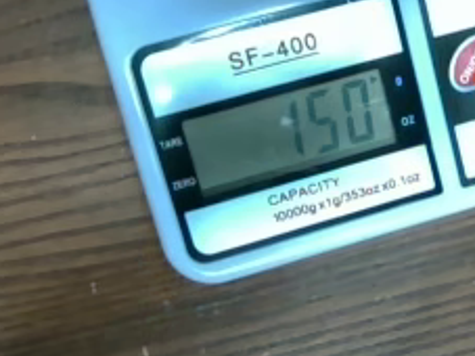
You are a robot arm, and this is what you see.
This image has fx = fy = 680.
To centre the display in the photo, should the display be slid right or left, as seen from the camera?
Answer:
Left
Does the display appear somewhere other than left of the photo's centre?
Answer:
Yes
